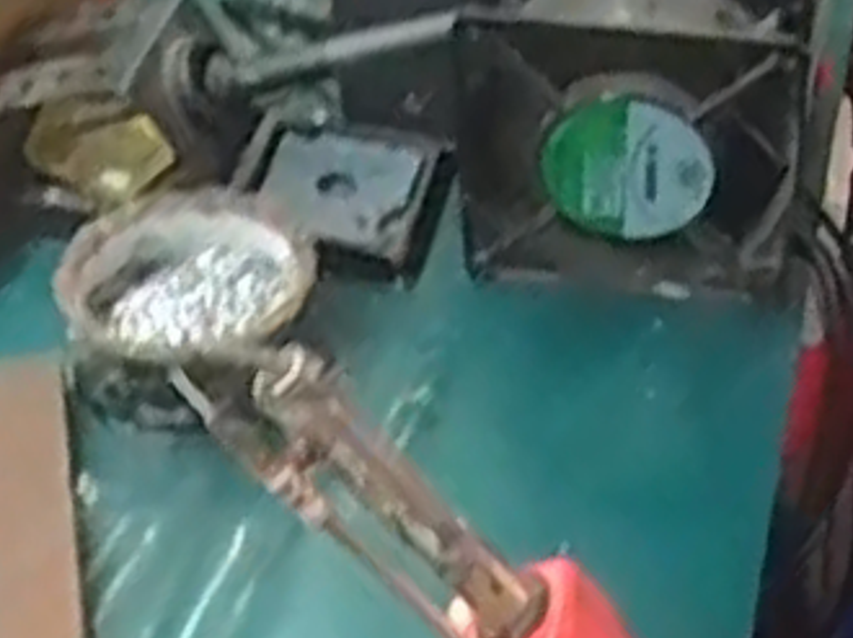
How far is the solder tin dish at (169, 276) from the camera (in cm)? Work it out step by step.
Endpoints: (54, 299), (313, 243)
Physical size ≈ 9.1 cm
Size in pixels = √((313 - 54)² + (299 - 243)²) = 265 px
Focal length ≈ 1630 px
Depth = focal length · physical size / size in pixels = 1630 · 9.1 / 265 = 56.0 cm
